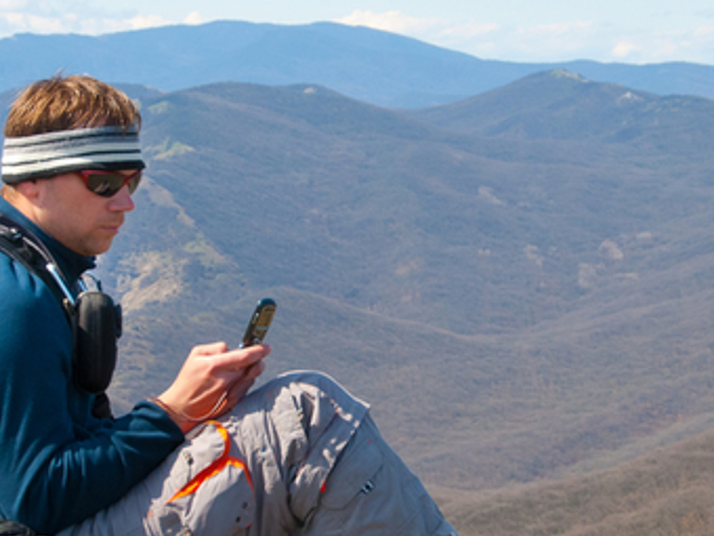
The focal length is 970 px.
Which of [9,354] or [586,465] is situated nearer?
[9,354]

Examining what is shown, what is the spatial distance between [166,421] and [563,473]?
79.7 metres

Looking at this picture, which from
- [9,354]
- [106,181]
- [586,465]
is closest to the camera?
[9,354]

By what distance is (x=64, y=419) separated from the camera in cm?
313

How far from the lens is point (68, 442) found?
124 inches

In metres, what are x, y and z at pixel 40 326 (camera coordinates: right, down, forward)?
(-1.00, 0.19, 3.09)

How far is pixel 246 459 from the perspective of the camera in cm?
326

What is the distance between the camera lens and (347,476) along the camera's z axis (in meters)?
3.26

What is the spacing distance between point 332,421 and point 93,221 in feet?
3.94

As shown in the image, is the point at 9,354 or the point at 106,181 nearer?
the point at 9,354

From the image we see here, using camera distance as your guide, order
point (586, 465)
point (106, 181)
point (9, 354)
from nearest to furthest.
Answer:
point (9, 354) < point (106, 181) < point (586, 465)

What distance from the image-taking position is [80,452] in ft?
10.3

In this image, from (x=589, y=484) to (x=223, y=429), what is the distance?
36.5 meters

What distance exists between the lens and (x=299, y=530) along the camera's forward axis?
3.48 metres

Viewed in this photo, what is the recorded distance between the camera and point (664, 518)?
25.4 meters

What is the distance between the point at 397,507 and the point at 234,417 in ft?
2.11

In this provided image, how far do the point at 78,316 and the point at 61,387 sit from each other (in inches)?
9.6

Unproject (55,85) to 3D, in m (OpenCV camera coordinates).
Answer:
(-1.13, -0.69, 3.63)

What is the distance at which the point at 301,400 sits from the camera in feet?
10.8

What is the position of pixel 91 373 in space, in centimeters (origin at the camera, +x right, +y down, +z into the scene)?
(-90, 35, 328)

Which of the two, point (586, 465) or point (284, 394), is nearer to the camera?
point (284, 394)

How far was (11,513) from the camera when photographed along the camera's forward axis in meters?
3.14

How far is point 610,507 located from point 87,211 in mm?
32143
